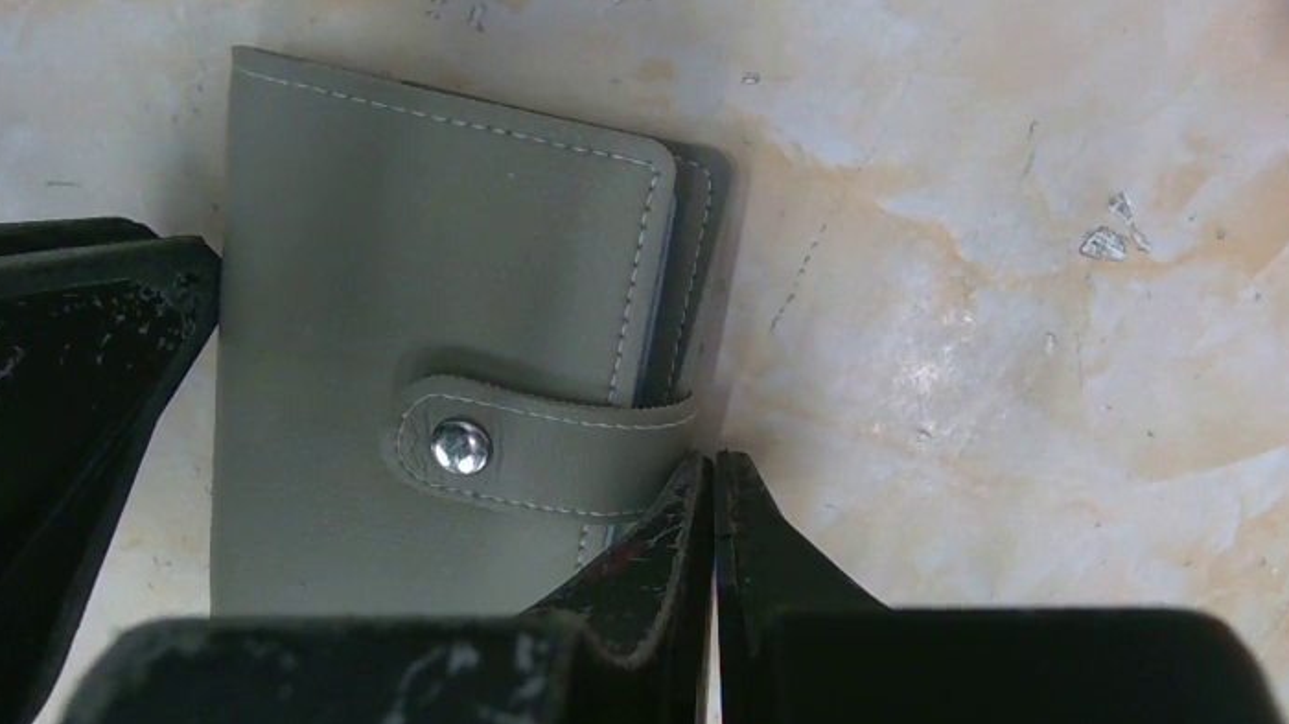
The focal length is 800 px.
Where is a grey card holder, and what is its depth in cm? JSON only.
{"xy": [472, 240], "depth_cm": 12.6}
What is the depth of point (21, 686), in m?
0.10
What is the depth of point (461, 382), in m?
0.13
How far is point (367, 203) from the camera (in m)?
0.13
